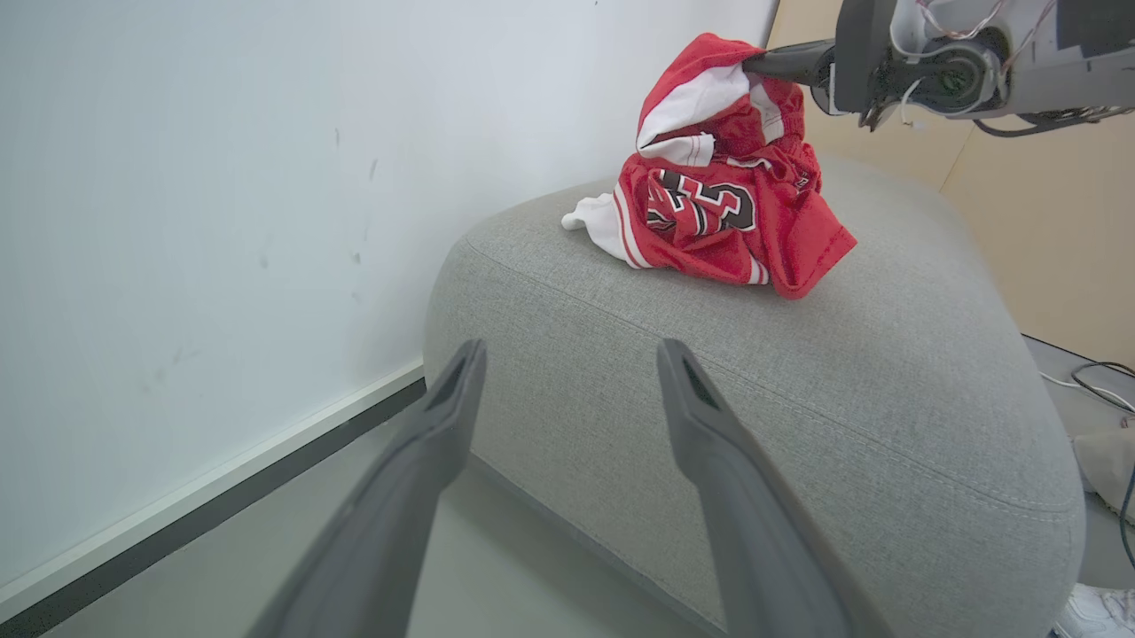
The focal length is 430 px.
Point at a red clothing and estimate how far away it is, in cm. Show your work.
Pixel: (717, 213)
Edge pixels: (638, 121), (839, 260)
Size in the image = sqrt((839 - 638)**2 + (260 - 121)**2) = 244 px
Physical size ~ 18.3 cm
Depth = focal length * physical size / size in the image = 430 * 18.3 / 244 = 32.2 cm
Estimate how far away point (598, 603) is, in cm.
45.4
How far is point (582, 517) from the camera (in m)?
0.40
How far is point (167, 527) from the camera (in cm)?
39.6
